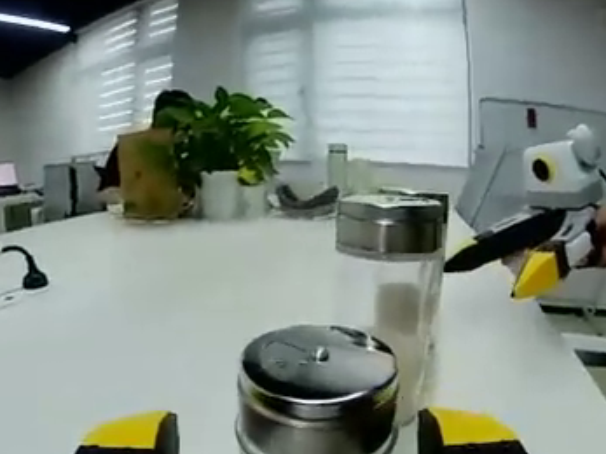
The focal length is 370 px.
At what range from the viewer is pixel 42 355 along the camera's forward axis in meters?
0.225

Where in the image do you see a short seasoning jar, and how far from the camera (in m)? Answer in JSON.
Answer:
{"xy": [316, 453], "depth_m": 0.075}

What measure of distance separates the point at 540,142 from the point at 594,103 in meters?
0.654

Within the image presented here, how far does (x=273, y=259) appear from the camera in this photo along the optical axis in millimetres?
546

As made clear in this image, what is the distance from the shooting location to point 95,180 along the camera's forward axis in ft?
5.541

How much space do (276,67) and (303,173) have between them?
83.0 centimetres

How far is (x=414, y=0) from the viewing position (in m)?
2.150

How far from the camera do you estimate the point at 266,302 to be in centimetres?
36.8

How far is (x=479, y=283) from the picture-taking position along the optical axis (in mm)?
433

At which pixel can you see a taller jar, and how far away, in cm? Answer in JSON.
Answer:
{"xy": [390, 295], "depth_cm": 16.4}

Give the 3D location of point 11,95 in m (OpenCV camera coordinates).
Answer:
(-4.010, -1.918, 3.647)

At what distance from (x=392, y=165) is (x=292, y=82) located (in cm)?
92.2

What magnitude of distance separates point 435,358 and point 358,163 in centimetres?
99.8

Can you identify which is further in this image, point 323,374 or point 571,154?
point 571,154

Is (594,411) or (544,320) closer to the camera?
(594,411)

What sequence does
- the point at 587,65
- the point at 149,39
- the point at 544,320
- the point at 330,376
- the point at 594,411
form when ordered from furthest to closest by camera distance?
1. the point at 149,39
2. the point at 587,65
3. the point at 544,320
4. the point at 594,411
5. the point at 330,376

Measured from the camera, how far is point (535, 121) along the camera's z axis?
182.3 centimetres

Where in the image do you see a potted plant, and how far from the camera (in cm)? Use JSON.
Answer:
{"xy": [222, 144], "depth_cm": 90.4}

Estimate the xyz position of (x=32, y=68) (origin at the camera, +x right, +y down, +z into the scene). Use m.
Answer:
(-3.549, -2.169, 3.544)

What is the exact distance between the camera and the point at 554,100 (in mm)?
1924

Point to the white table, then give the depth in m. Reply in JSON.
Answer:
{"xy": [81, 336], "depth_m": 0.267}
